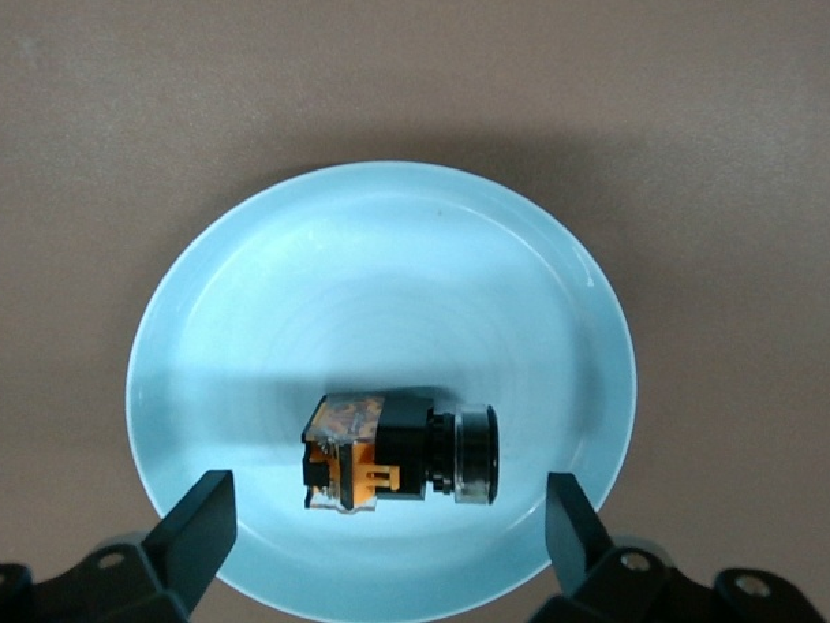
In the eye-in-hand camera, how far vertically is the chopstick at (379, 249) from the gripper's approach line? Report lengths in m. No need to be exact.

Not in frame.

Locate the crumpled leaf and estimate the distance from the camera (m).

Crumpled leaf not found.

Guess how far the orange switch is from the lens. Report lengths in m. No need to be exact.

0.18

